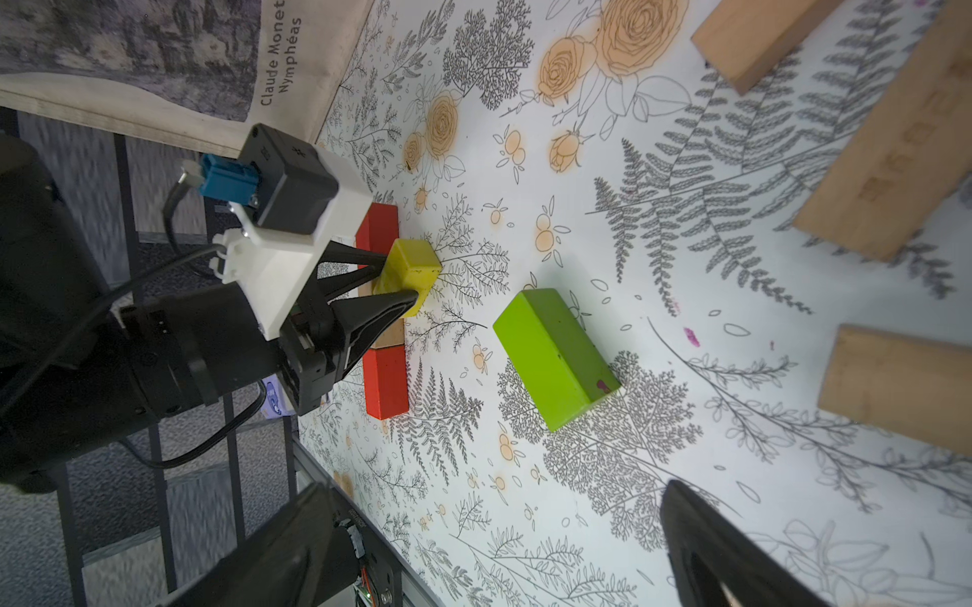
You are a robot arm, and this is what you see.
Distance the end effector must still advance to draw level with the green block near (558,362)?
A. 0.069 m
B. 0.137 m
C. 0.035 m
A. 0.069 m
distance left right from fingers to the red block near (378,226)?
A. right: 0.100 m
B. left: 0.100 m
B. left: 0.100 m
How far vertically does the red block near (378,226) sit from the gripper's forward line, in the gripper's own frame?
Up: 0.013 m.
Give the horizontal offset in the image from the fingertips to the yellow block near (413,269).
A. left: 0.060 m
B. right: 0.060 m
A. left: 0.060 m
